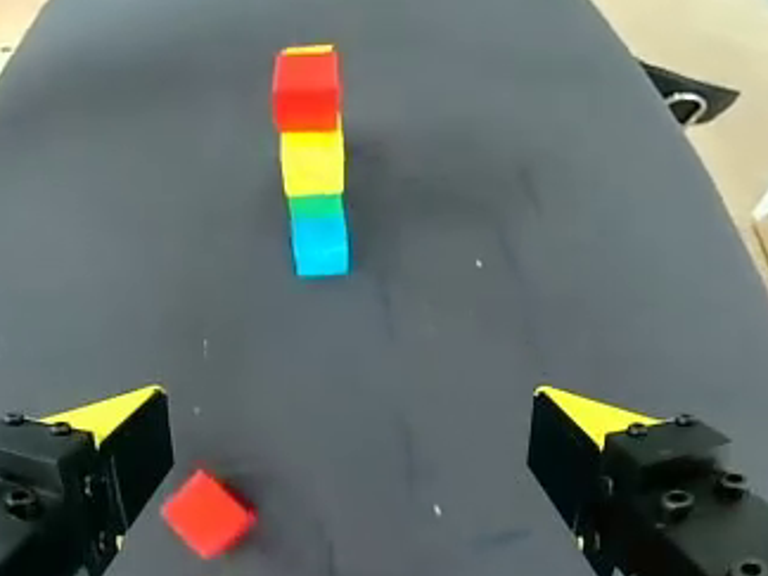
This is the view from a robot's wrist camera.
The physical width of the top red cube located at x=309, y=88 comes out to 30 mm.
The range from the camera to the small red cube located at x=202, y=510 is 189 mm.
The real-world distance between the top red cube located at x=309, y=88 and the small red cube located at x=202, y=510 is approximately 199 mm.
